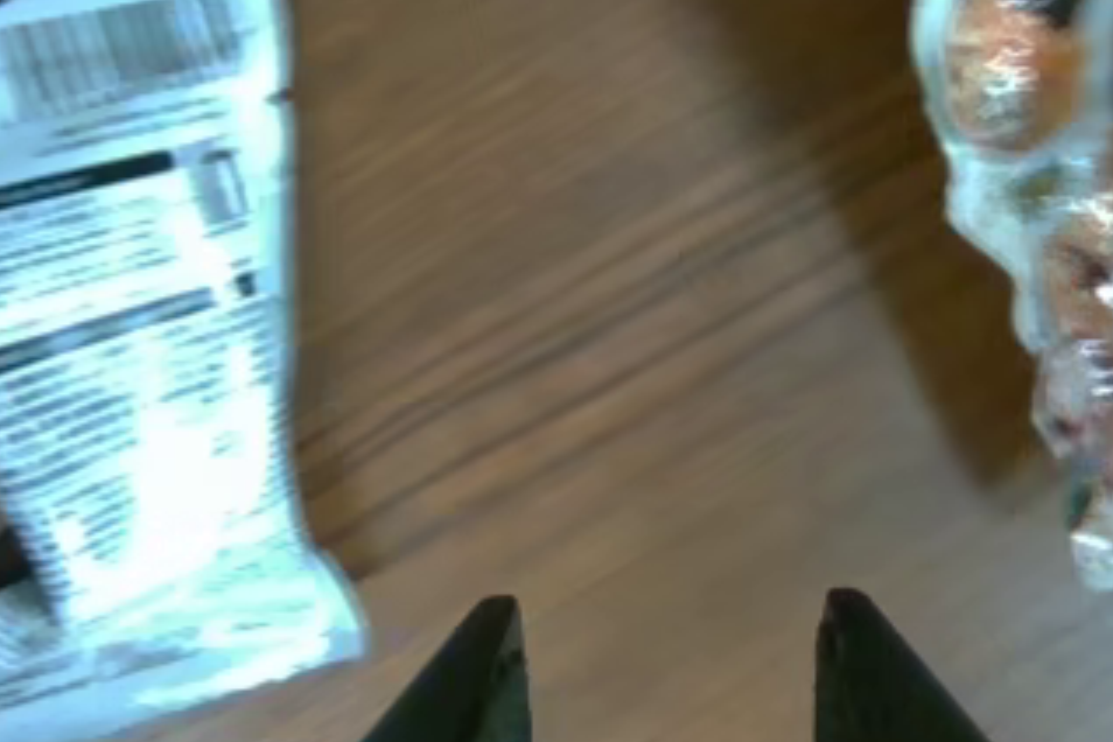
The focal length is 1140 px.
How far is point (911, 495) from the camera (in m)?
0.25
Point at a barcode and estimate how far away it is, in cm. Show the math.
Location: (99, 57)
Opposite edges: (113, 10), (129, 96)
Apparent size = √((129 - 113)² + (96 - 10)²) = 87 px
Real size ≈ 1.3 cm
Depth = focal length · real size / apparent size = 1140 · 1.3 / 87 = 17.0 cm
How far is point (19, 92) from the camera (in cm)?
16.1
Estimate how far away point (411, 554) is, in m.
0.22
